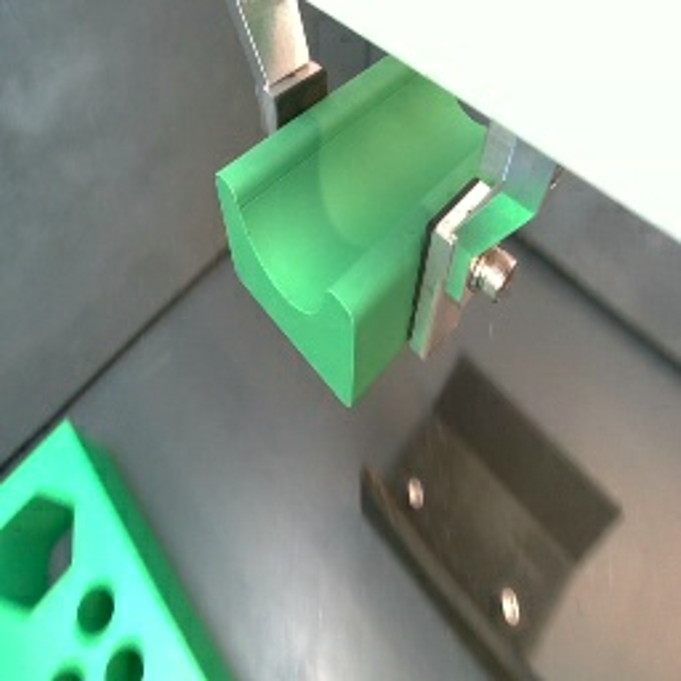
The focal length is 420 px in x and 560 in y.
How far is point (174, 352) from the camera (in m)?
0.349
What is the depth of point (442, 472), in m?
0.292
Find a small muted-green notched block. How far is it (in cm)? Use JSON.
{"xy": [328, 219], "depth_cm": 14.1}
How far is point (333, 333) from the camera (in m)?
0.116
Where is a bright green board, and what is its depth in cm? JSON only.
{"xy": [118, 610], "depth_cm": 23.2}
